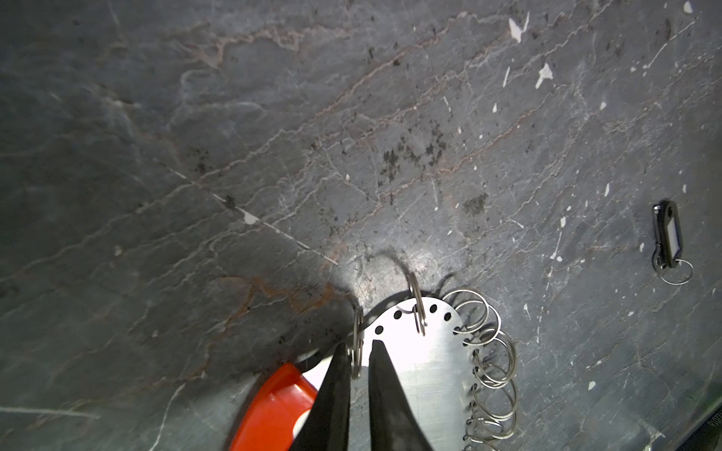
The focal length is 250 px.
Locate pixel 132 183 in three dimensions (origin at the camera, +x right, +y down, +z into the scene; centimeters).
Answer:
(-6.6, -0.8, 7.3)

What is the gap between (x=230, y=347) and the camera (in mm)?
91

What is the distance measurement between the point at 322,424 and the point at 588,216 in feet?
0.548

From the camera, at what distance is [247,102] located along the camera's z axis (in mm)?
78

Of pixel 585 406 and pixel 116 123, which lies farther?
pixel 585 406

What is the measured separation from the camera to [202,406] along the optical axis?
9.1 cm

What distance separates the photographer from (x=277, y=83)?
80mm

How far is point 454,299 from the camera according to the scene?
0.399ft

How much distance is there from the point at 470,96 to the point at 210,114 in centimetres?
9.6

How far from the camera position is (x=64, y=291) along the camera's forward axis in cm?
7.2

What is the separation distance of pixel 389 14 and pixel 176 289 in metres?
0.112

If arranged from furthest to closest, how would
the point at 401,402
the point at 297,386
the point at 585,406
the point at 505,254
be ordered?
the point at 585,406
the point at 505,254
the point at 297,386
the point at 401,402

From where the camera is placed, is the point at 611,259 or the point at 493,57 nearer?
the point at 493,57

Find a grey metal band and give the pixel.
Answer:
(426, 371)

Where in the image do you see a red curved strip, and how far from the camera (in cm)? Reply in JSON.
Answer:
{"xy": [273, 406], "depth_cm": 9.2}

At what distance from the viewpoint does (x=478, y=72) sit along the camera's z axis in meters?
0.102

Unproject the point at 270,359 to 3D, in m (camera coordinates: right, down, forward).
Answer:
(-0.034, 0.052, 0.096)

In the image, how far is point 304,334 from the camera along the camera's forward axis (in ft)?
0.325

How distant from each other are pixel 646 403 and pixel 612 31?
279 millimetres
